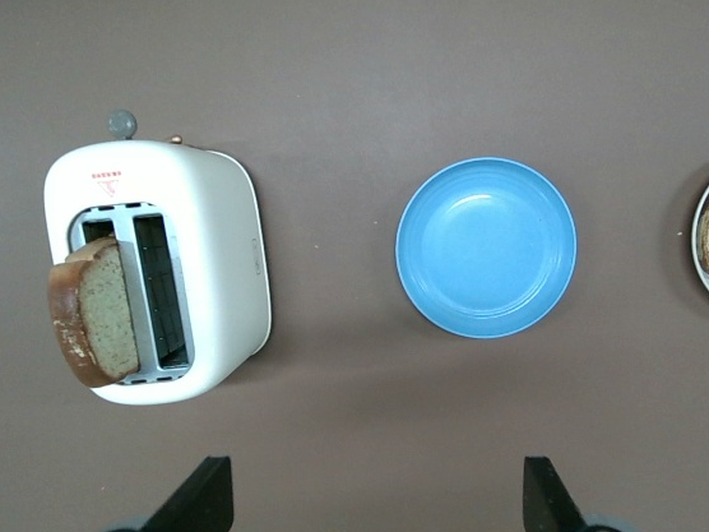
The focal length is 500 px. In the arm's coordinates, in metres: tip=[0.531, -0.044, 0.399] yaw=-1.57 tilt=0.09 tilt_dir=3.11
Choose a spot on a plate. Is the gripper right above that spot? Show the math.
Plate: pixel (487, 235)
Spot straight below the gripper: (402, 274)
Offset right in the picture: about 0.097 m
Offset up in the picture: about 0.039 m
Picture right, in the arm's axes = (cos(yaw), sin(yaw)) = (cos(-1.57), sin(-1.57)) = (0.001, -1.000)
Picture up, in the arm's axes = (-sin(yaw), cos(yaw)) = (1.000, 0.001)
Move = offset right * picture right + offset up * picture up = 0.097 * (0.001, -1.000) + 0.039 * (1.000, 0.001) = (0.039, -0.097) m
Goal = tip + move = (0.531, -0.044) + (0.039, -0.097) = (0.570, -0.141) m
Distance to move = sqrt(0.039^2 + (-0.097)^2) = 0.105 m
Lined up (within 0.02 m)? 0.105 >= 0.02, so no
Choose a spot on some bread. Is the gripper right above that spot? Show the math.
Bread: pixel (91, 313)
Spot straight below the gripper: (402, 274)
Offset right in the picture: about -0.221 m
Offset up in the picture: about 0.009 m (measured parallel to the ground, though from here the point appears below the landing spot)
Picture right, in the arm's axes = (cos(yaw), sin(yaw)) = (cos(-1.57), sin(-1.57)) = (0.001, -1.000)
Picture up, in the arm's axes = (-sin(yaw), cos(yaw)) = (1.000, 0.001)
Move = offset right * picture right + offset up * picture up = -0.221 * (0.001, -1.000) + 0.009 * (1.000, 0.001) = (0.009, 0.221) m
Goal = tip + move = (0.531, -0.044) + (0.009, 0.221) = (0.540, 0.177) m
Distance to move = sqrt(0.009^2 + 0.221^2) = 0.221 m
Lined up (within 0.02 m)? 0.221 >= 0.02, so no
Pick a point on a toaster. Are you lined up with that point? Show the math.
Toaster: pixel (179, 207)
Spot straight below the gripper: (402, 274)
Offset right in the picture: about -0.174 m
Offset up in the picture: about 0.081 m
Picture right, in the arm's axes = (cos(yaw), sin(yaw)) = (cos(-1.57), sin(-1.57)) = (0.001, -1.000)
Picture up, in the arm's axes = (-sin(yaw), cos(yaw)) = (1.000, 0.001)
Move = offset right * picture right + offset up * picture up = -0.174 * (0.001, -1.000) + 0.081 * (1.000, 0.001) = (0.081, 0.174) m
Goal = tip + move = (0.531, -0.044) + (0.081, 0.174) = (0.612, 0.130) m
Distance to move = sqrt(0.081^2 + 0.174^2) = 0.192 m
Lined up (within 0.02 m)? 0.192 >= 0.02, so no
